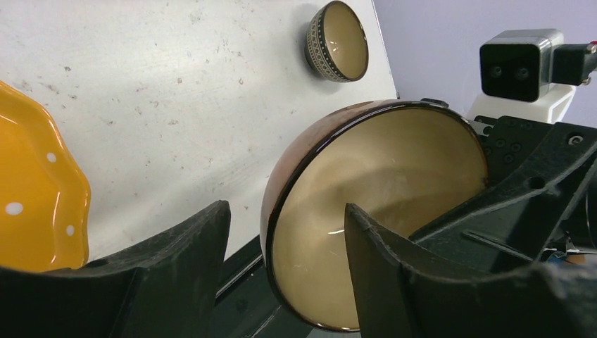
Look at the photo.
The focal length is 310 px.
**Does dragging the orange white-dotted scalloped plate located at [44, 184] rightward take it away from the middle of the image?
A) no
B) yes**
A)

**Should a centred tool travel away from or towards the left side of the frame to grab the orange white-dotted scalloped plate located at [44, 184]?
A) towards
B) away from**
A)

